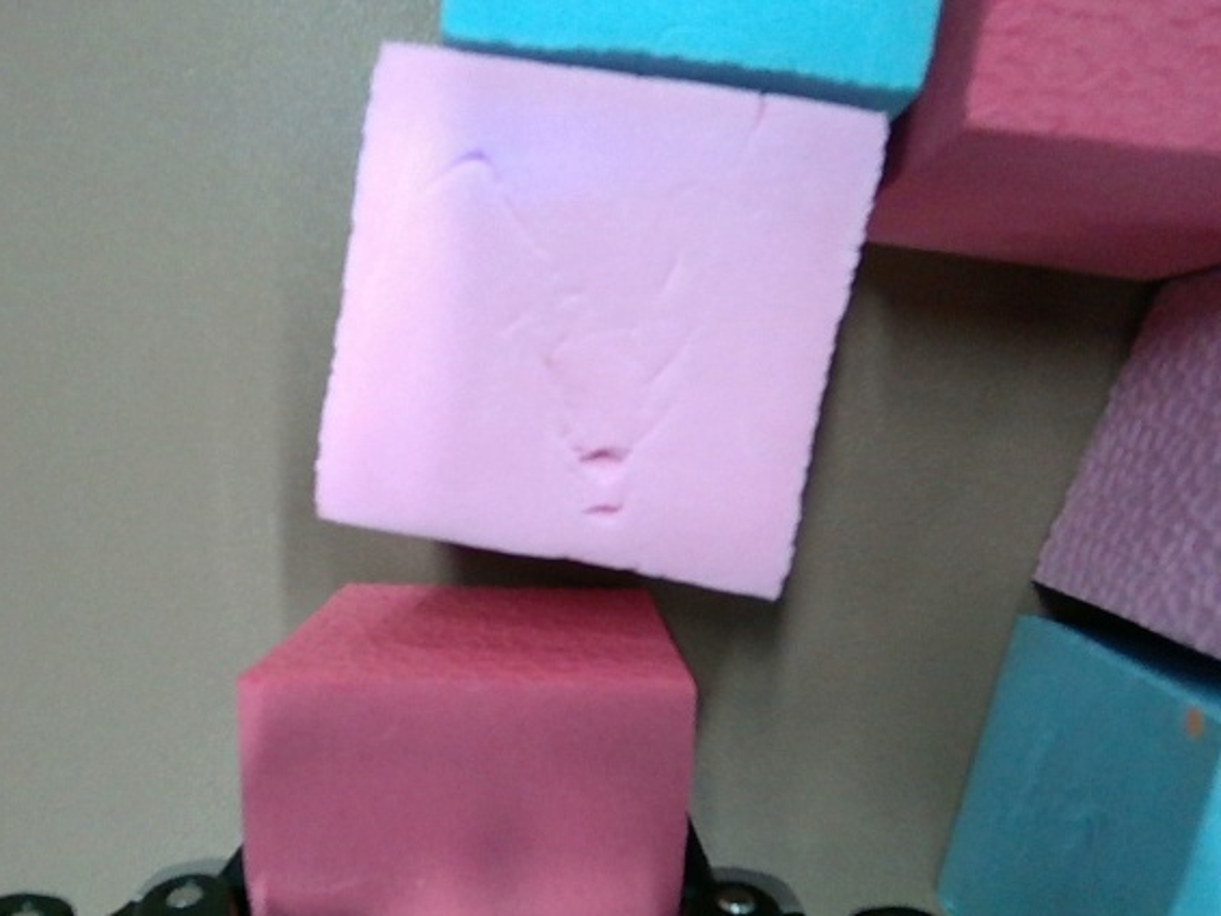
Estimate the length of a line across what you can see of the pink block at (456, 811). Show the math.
Actual size: about 5.7 cm
Endpoints: (245, 811), (686, 811)
Size in the image = 686 - 245 = 441 px
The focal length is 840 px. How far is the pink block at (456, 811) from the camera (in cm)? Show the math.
Depth = focal length * actual size / size in the image = 840 * 5.7 / 441 = 10.9 cm
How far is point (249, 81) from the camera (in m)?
0.159
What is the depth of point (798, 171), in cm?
10.0
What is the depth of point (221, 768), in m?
0.180
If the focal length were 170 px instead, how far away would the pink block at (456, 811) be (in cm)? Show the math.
Depth = focal length * actual size / size in the image = 170 * 5.7 / 441 = 2.2 cm
